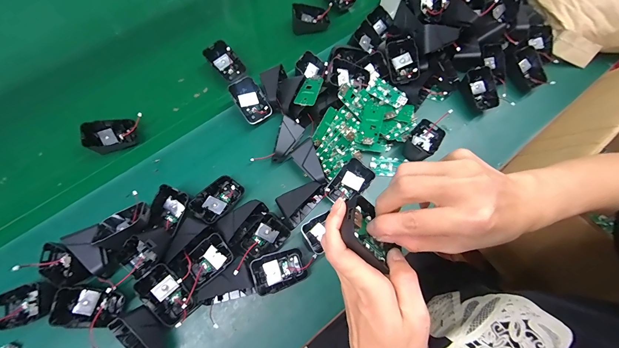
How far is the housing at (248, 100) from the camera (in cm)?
43.5
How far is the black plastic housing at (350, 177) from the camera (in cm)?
39.9
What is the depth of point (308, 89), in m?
0.423
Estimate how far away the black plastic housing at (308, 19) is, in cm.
51.0
